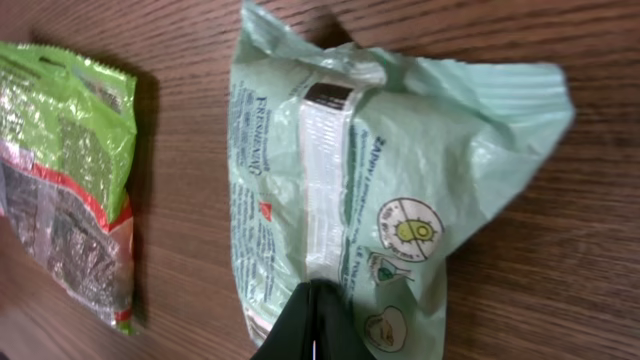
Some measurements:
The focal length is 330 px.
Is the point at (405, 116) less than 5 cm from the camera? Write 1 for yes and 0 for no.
0
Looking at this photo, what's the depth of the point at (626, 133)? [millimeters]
approximately 67 mm
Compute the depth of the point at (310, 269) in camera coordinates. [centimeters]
approximately 8.6 cm
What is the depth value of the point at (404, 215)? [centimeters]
approximately 7.2 cm
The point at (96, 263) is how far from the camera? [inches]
approximately 7.7 in
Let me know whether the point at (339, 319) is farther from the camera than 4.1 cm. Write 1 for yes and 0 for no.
1
